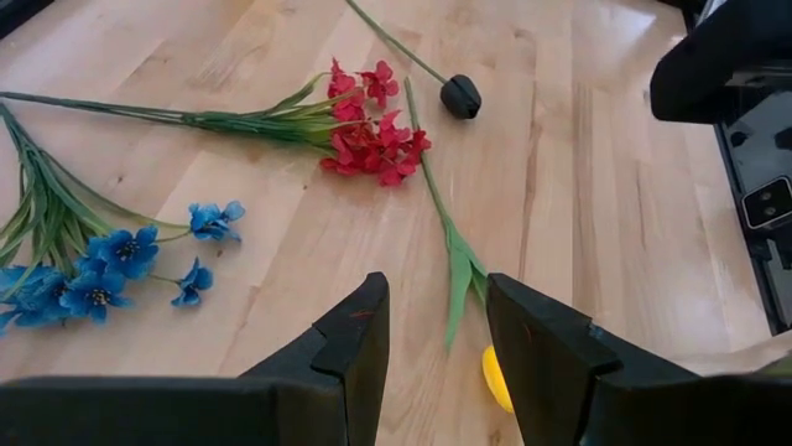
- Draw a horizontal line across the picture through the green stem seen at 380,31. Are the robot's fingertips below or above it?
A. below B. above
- A.
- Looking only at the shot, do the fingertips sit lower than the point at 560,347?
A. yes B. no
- B.
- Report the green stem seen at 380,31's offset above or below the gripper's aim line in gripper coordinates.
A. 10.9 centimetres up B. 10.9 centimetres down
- A.
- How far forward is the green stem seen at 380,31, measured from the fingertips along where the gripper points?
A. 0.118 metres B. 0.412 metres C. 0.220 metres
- B.
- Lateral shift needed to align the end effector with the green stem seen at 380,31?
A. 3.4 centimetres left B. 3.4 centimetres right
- A.
